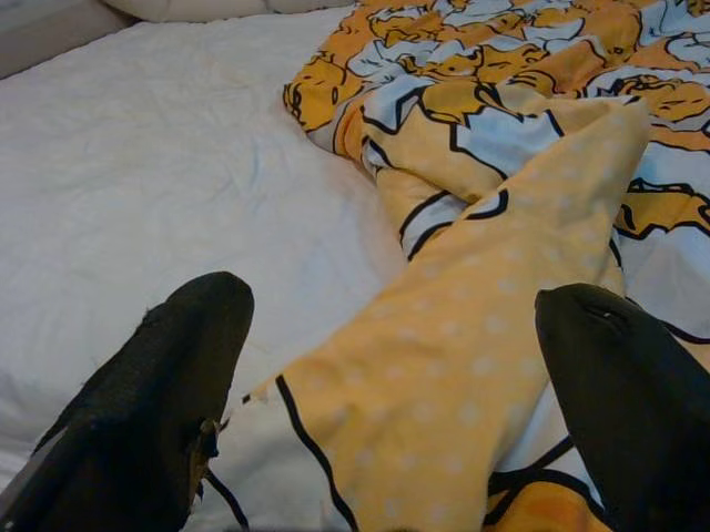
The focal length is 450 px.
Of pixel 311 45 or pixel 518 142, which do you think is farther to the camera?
pixel 311 45

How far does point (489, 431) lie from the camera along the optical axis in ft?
0.812

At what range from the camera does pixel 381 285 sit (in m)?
0.379

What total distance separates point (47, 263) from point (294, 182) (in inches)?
10.57

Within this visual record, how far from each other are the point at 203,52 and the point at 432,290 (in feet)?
3.019

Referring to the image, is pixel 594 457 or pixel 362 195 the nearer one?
pixel 594 457

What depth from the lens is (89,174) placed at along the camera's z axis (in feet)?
1.993

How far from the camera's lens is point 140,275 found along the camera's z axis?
43.3 centimetres

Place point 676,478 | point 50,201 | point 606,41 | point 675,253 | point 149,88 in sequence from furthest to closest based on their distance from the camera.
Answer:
point 149,88 → point 606,41 → point 50,201 → point 675,253 → point 676,478

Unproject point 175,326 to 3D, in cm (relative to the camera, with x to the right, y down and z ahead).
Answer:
(-3.0, 0.9, 7.5)

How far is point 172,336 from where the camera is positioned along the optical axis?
0.072 m

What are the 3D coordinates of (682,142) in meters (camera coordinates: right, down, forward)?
(0.332, -0.131, 0.465)

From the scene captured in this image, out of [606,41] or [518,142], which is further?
[606,41]

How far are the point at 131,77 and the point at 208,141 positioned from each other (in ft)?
1.388

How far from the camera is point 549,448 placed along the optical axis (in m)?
0.239

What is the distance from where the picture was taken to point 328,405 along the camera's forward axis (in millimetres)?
285

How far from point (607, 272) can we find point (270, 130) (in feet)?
1.591

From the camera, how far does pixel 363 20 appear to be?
98.9 cm

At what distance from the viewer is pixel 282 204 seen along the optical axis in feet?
1.609

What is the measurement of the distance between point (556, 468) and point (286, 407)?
0.521 ft

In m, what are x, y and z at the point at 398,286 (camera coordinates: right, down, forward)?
(0.029, 0.012, 0.324)

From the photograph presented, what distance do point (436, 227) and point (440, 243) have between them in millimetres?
29

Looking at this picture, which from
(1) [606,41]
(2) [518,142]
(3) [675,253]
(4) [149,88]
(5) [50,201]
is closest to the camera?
(3) [675,253]
